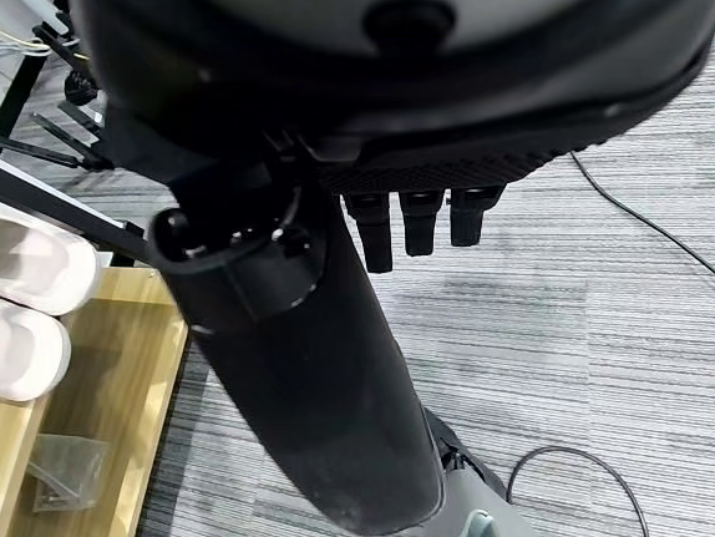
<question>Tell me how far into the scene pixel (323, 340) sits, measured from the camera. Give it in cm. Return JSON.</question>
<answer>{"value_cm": 6.1}</answer>
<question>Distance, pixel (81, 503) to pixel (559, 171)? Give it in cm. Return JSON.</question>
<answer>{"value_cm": 87.2}</answer>
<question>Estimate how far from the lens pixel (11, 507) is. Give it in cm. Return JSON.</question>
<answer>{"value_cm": 38.1}</answer>
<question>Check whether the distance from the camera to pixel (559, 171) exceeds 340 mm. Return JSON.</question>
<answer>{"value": true}</answer>
